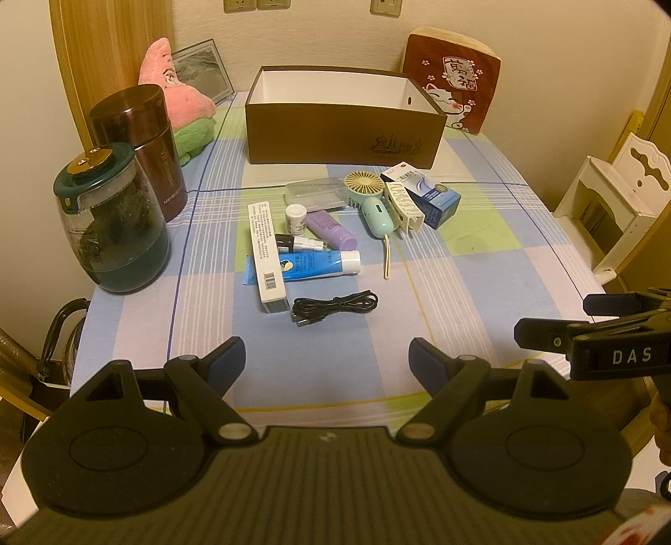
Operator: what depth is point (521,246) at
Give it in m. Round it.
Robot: 0.44
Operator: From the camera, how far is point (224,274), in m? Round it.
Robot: 0.37
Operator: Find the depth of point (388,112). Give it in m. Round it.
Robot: 0.46
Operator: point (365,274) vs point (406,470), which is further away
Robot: point (365,274)
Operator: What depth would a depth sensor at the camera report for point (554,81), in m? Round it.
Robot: 0.77
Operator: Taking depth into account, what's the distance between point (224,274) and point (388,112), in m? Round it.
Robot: 0.35
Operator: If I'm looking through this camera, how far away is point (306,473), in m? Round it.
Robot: 0.05
